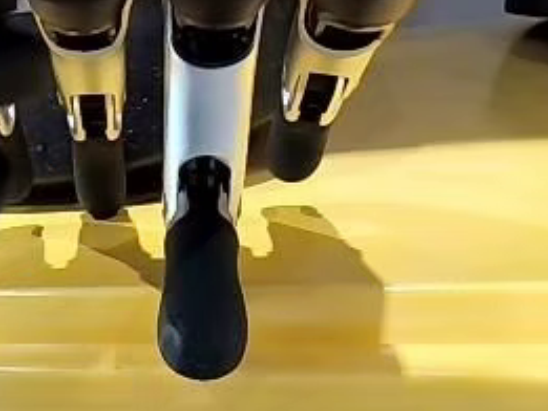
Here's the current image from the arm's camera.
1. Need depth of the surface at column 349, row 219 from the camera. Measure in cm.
Around 16 cm.
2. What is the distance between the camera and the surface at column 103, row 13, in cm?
12 cm from the camera.
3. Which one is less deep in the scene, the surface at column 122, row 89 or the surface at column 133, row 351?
The surface at column 133, row 351 is nearer the lens.
